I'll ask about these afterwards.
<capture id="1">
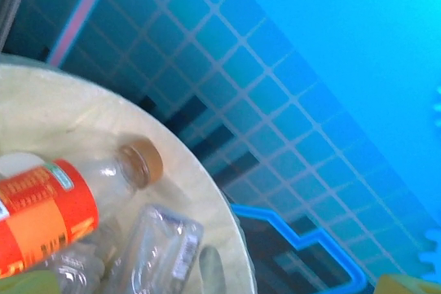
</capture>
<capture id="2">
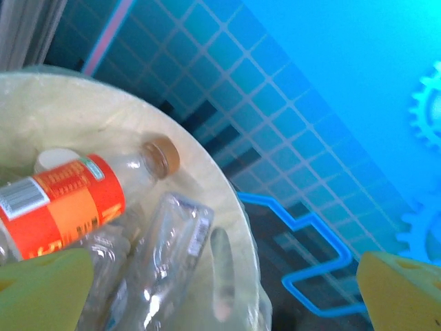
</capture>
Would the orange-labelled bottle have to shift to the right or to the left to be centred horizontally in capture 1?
right

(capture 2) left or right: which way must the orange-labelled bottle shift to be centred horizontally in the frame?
right

